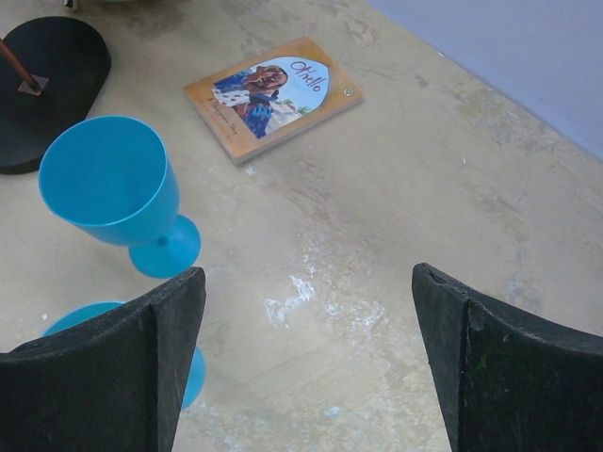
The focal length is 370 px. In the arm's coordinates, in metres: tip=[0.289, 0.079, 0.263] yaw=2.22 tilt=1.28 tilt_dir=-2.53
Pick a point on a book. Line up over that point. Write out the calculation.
Book: pixel (265, 99)
Spot straight below the gripper: (274, 336)
Gap right in the image ~ -0.023 m
Gap up in the image ~ 0.292 m
Image right, in the arm's axes = (cos(yaw), sin(yaw)) = (cos(2.22), sin(2.22)) = (-0.605, 0.797)
Image up, in the arm's axes = (-sin(yaw), cos(yaw)) = (-0.797, -0.605)
Move = gap right * image right + gap up * image up = -0.023 * (-0.605, 0.797) + 0.292 * (-0.797, -0.605) = (-0.219, -0.195) m
Goal = tip + move = (0.289, 0.079) + (-0.219, -0.195) = (0.070, -0.116) m
Length of the move = sqrt((-0.219)**2 + (-0.195)**2) = 0.293 m
Lined up to begin with (within 0.02 m)? 0.293 >= 0.02, so no
